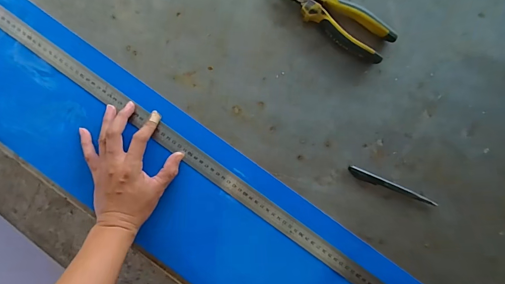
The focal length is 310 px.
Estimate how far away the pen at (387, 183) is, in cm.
44.2
